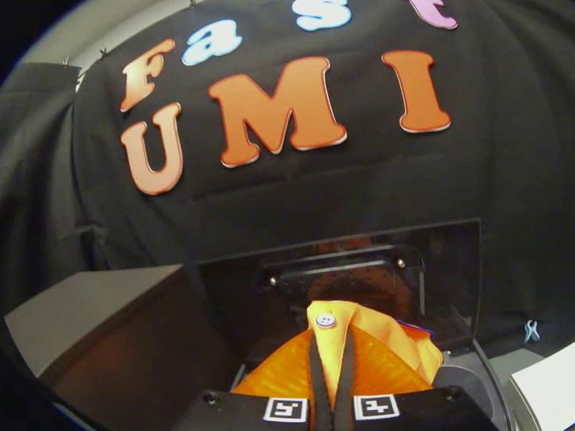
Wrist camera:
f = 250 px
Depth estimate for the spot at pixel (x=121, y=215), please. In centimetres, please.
95.6 centimetres.

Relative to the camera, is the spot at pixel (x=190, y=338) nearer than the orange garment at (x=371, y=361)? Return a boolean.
False

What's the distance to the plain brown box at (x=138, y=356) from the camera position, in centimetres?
21.7 centimetres.

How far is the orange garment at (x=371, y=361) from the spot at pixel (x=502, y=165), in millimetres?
863 millimetres.

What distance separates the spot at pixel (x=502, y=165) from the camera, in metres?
0.591 metres.

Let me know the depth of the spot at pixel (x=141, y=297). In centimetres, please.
26.8 centimetres.

